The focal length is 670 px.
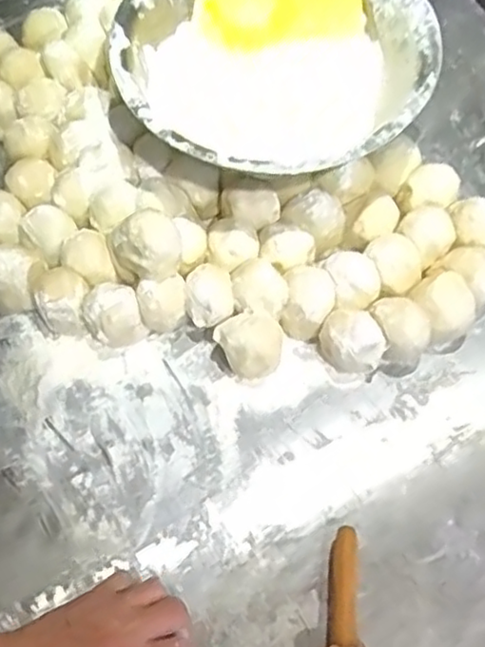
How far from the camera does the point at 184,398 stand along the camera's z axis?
59.8 cm

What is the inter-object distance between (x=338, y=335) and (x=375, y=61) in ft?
0.928

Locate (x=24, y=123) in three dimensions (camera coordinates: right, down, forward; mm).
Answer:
(-219, -200, 682)

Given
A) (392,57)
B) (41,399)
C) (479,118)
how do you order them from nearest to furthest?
(41,399) → (392,57) → (479,118)

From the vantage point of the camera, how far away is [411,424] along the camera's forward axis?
591 millimetres

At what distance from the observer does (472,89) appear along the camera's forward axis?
773 millimetres

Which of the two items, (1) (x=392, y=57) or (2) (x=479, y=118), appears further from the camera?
(2) (x=479, y=118)

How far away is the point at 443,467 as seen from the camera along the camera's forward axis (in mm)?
574

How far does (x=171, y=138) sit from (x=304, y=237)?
5.82 inches

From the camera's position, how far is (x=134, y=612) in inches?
18.24

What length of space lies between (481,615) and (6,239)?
1.719ft

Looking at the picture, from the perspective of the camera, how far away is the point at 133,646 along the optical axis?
439 millimetres

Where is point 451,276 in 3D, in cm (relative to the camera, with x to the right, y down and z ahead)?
(18.0, -3.9, 59.5)

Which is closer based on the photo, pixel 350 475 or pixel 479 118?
pixel 350 475

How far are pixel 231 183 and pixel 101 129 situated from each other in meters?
0.142

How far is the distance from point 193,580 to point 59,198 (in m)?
0.369

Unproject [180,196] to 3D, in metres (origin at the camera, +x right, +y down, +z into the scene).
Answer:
(-0.059, -0.120, 0.646)

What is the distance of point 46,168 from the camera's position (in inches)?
25.93

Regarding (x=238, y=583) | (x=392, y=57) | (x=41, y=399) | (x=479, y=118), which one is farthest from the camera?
(x=479, y=118)

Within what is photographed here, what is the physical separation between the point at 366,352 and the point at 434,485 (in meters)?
0.127

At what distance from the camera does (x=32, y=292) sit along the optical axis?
0.605 m

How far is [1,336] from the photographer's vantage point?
0.619m

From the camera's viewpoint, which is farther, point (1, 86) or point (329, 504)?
point (1, 86)
